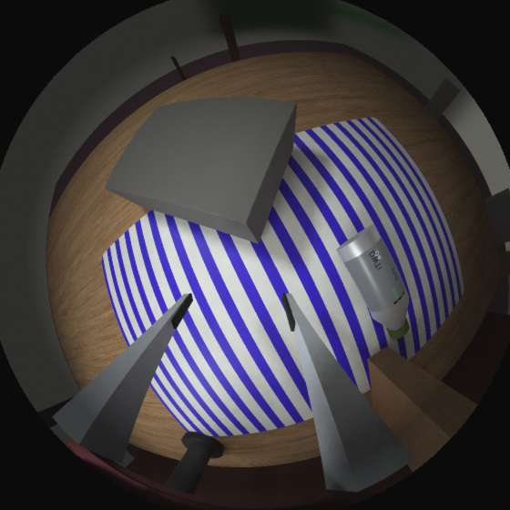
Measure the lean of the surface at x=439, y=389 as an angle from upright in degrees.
Roughly 0°
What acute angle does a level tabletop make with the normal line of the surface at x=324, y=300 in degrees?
Roughly 90°
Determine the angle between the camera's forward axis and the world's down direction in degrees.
Roughly 9°
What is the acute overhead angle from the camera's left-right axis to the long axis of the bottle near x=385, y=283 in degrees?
Roughly 58°
